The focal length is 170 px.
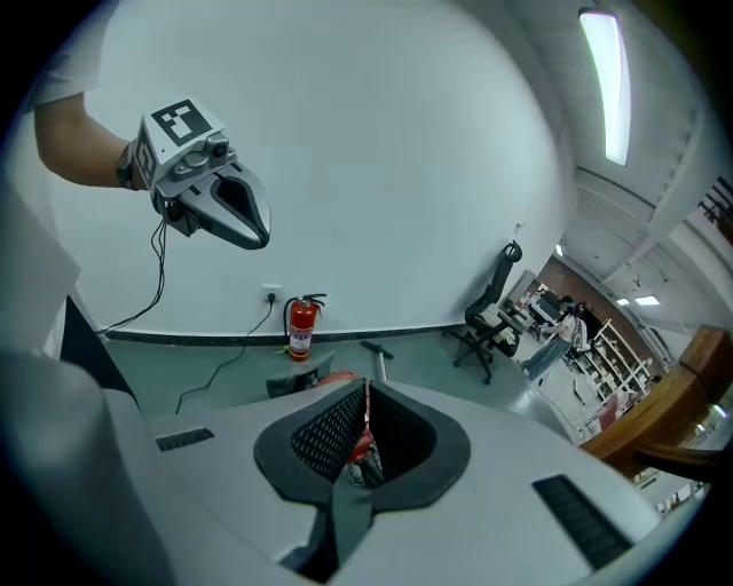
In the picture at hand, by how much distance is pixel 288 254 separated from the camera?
712mm

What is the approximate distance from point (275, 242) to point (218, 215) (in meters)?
0.590

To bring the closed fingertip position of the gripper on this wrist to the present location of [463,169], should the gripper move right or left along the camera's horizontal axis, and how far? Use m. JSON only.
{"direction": "right", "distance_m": 0.507}

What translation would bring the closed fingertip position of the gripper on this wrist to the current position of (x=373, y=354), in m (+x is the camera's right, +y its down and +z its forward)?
(0.050, 0.399, 1.155)

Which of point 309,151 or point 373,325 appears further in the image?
point 373,325

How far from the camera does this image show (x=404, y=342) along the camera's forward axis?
147.9cm

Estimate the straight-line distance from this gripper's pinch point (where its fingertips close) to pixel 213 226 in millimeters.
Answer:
201

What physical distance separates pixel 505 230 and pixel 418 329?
1165 mm

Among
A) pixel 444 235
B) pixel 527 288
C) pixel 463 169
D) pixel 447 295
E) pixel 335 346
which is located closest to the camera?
pixel 463 169

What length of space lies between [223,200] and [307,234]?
56.1 cm

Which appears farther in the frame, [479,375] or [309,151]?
[479,375]

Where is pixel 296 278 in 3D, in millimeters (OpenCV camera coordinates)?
(-352, -78, 803)

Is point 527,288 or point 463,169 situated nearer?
point 463,169

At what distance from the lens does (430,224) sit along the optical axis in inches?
34.83

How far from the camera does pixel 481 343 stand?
1.533m

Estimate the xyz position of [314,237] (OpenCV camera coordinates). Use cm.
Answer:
(-23.4, -24.9, 71.1)

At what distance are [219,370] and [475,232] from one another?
5.943 feet

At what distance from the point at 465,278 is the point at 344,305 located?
1.053 meters

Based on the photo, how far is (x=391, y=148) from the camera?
569 millimetres

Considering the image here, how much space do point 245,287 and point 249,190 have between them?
28.26 inches

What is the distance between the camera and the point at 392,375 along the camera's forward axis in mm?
1154

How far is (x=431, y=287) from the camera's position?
49.25 inches

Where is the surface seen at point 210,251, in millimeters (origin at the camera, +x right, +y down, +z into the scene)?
(-652, -179, 552)

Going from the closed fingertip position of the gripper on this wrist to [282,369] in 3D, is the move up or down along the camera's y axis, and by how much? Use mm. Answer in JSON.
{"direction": "down", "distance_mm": 384}

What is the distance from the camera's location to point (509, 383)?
148.9 centimetres

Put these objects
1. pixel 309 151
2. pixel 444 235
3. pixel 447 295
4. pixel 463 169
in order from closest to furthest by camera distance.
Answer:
pixel 309 151 → pixel 463 169 → pixel 444 235 → pixel 447 295

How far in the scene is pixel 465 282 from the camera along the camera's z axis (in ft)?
4.563
